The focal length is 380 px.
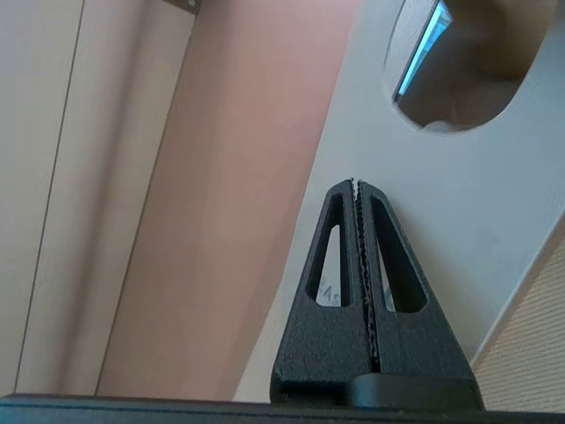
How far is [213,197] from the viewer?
34.4cm

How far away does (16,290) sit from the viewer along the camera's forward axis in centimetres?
44.1

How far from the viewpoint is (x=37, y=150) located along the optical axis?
37.8 centimetres

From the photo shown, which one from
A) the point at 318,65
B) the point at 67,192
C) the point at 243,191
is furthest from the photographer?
the point at 67,192

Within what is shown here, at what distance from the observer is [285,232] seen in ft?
0.824

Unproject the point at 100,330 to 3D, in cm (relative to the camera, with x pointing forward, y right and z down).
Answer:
(57.1, -26.2, 17.1)

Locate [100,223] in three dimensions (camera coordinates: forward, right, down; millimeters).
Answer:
(461, -211, 13)

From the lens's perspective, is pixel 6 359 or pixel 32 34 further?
pixel 6 359

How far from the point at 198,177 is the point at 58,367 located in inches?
13.93

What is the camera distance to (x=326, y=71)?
0.227 m

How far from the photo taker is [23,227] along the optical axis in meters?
0.415

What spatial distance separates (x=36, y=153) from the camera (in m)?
0.379

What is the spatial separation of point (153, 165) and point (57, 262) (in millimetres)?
154

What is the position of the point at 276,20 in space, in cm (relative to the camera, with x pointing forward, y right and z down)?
(27.8, -0.4, -14.0)

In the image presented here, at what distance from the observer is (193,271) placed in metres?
0.365

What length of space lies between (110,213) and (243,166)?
9.45 inches

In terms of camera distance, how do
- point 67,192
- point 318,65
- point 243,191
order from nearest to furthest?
point 318,65
point 243,191
point 67,192

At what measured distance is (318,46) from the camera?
0.770ft

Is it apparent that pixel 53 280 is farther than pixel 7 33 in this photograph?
Yes

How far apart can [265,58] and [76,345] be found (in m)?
0.474

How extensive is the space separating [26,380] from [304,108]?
1.642 ft

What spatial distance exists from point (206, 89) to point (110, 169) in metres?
0.146

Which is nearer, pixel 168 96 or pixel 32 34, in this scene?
pixel 32 34
